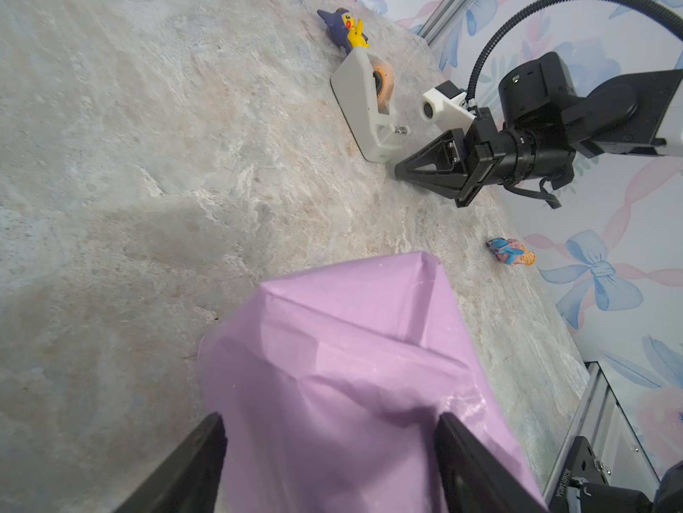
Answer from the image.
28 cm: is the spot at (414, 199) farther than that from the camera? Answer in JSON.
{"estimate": true}
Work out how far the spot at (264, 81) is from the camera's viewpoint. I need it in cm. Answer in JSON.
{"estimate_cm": 30.1}
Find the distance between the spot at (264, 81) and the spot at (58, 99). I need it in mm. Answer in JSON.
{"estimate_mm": 174}
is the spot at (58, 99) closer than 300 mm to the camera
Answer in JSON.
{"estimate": true}
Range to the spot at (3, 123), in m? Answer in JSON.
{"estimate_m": 0.160}
